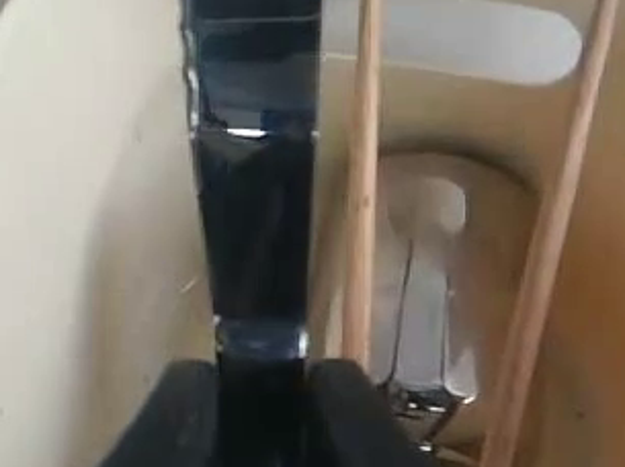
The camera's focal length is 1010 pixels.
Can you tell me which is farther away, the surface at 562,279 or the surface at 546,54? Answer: the surface at 562,279
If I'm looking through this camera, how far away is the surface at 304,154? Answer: approximately 9.4 centimeters
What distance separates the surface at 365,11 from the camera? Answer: approximately 24.8 centimeters
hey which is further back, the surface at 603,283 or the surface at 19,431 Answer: the surface at 603,283
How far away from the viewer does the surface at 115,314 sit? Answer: approximately 29.6 centimeters
